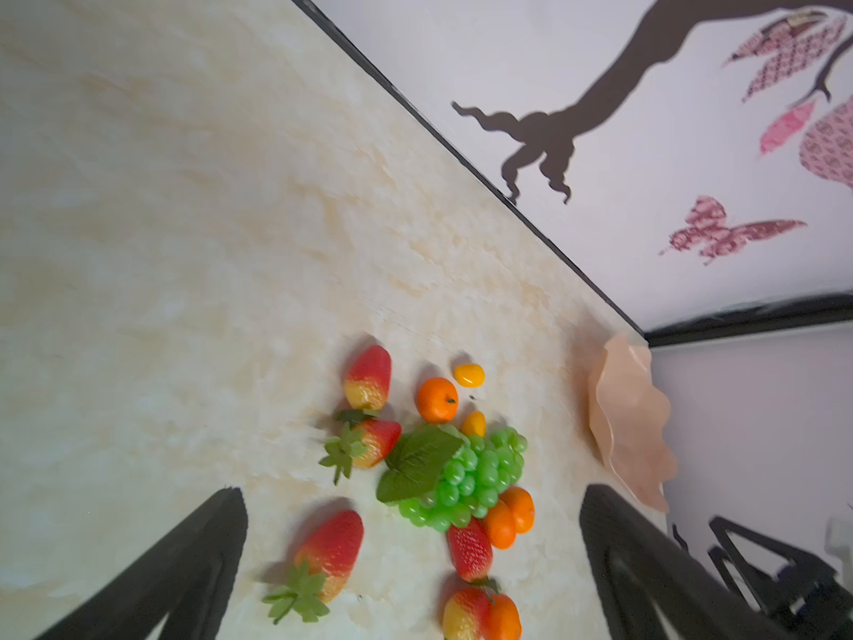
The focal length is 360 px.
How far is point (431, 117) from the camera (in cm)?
50.3
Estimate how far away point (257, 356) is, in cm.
26.7
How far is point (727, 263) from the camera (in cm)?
66.7
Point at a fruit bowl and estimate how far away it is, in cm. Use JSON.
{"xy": [630, 409], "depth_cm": 66.0}
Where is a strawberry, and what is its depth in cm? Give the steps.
Location: (325, 558)
Edges: (295, 554), (342, 587)
Size in pixels = √((342 − 295)² + (587 − 554)²) = 57 px
Actual size ≈ 3.8 cm
Distance from the camera = focal length × actual size ÷ size in pixels = 360 × 3.8 ÷ 57 = 24.0 cm
